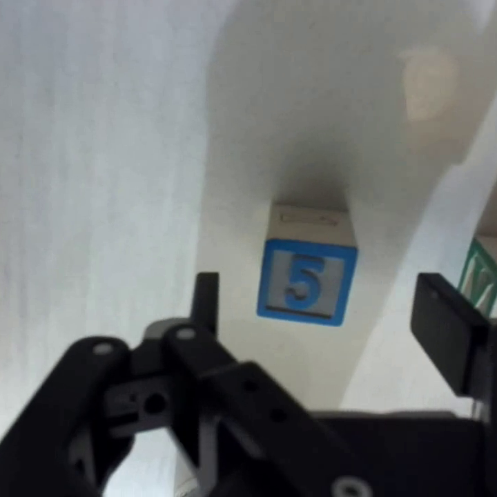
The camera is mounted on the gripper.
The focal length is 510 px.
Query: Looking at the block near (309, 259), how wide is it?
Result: roughly 3 centimeters
